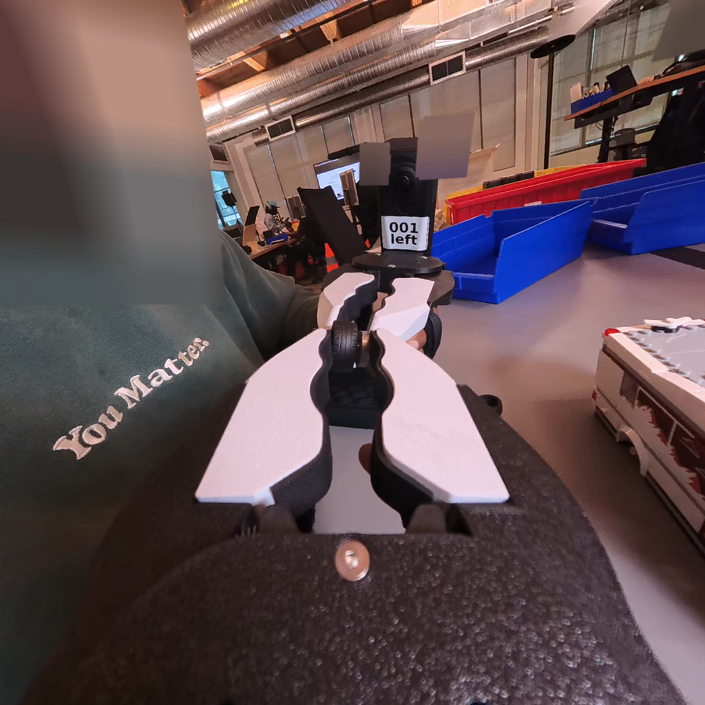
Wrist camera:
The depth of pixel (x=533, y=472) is 0.068 metres.
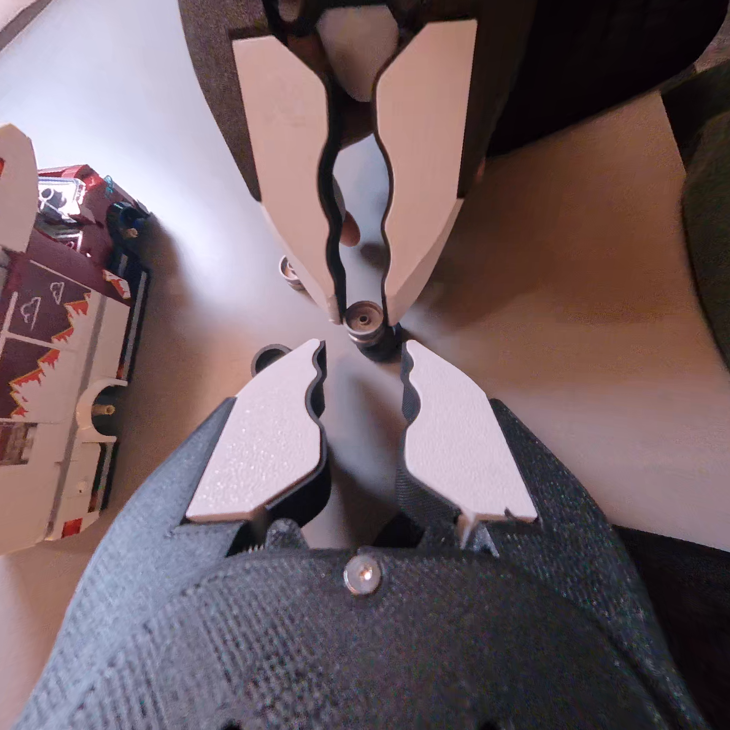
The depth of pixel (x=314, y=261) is 0.117 metres.
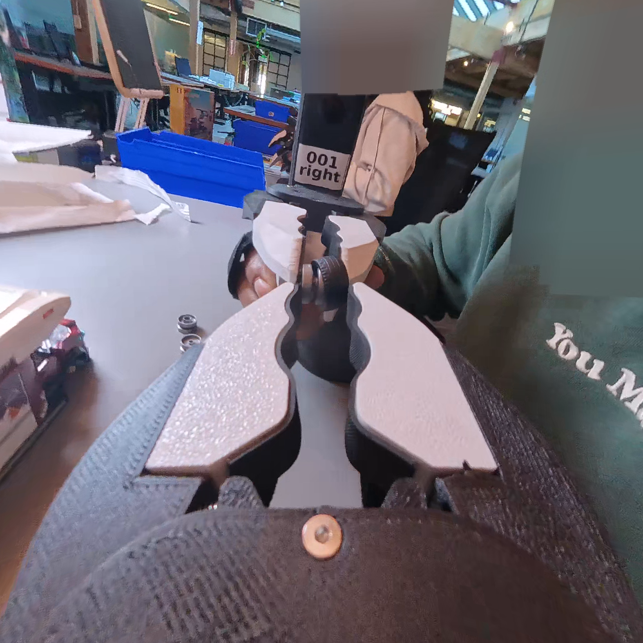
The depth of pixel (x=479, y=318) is 0.279 metres.
